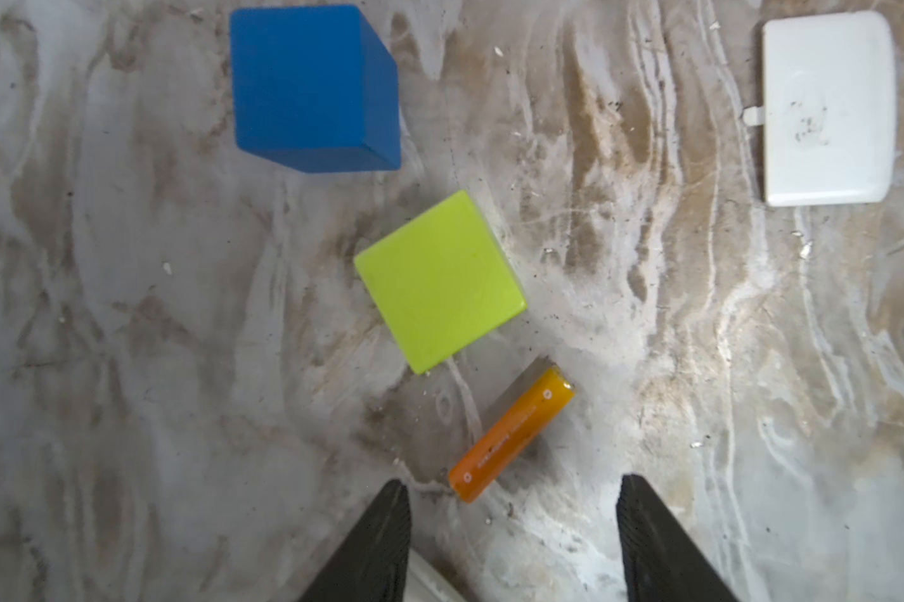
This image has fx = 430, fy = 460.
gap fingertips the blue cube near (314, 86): 0.098 m.
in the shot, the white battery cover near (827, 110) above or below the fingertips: Above.
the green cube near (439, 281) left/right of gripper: Left.
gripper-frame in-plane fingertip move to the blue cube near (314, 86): Left by 0.043 m and up by 0.077 m.
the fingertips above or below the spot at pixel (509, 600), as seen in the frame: Above.
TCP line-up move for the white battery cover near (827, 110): Right by 0.087 m and up by 0.070 m.
